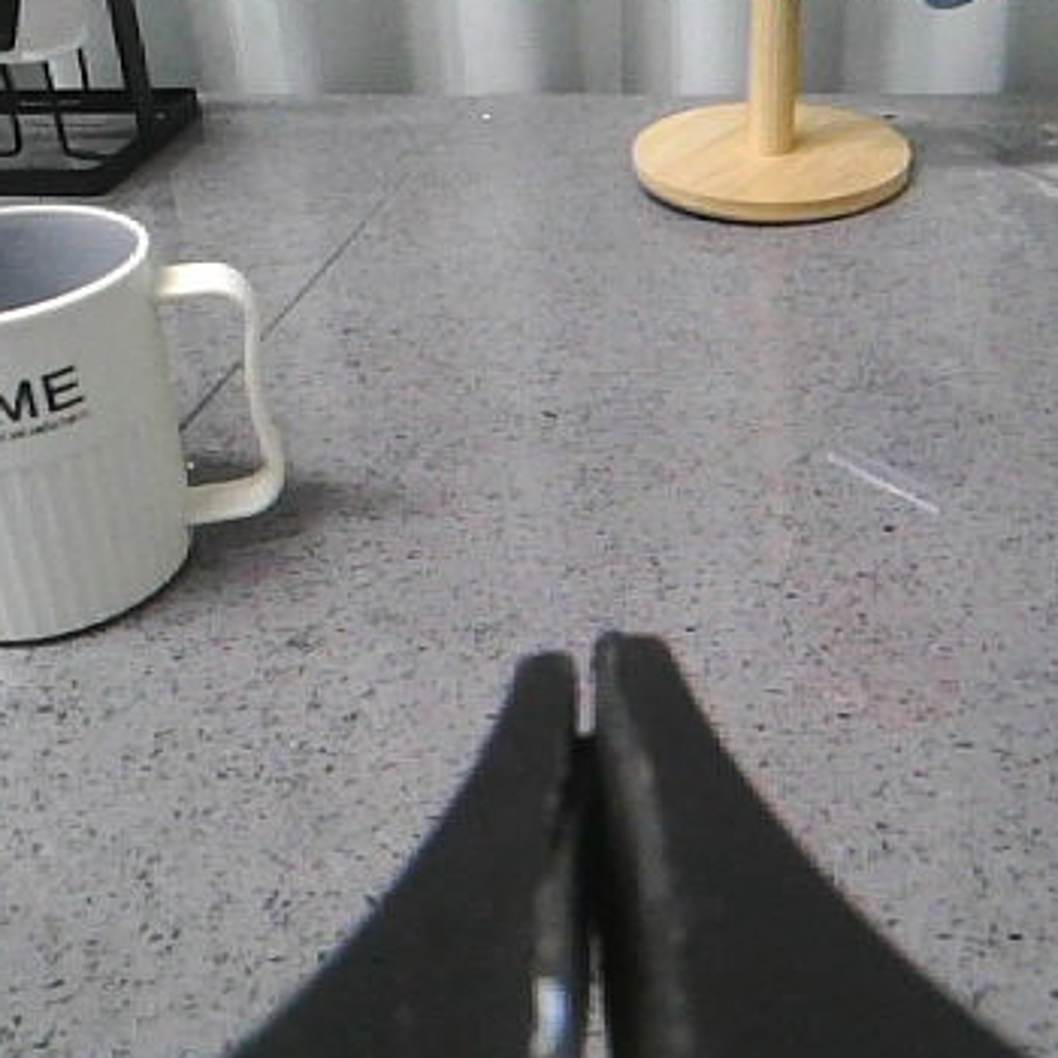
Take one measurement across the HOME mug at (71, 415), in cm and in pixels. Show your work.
Real span: about 11.5 cm
Endpoints: (0, 211), (137, 602)
Apparent span = sqrt((137 - 0)^2 + (602 - 211)^2) = 414 px
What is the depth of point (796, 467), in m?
0.457
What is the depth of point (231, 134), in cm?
79.0
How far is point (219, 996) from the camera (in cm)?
29.3
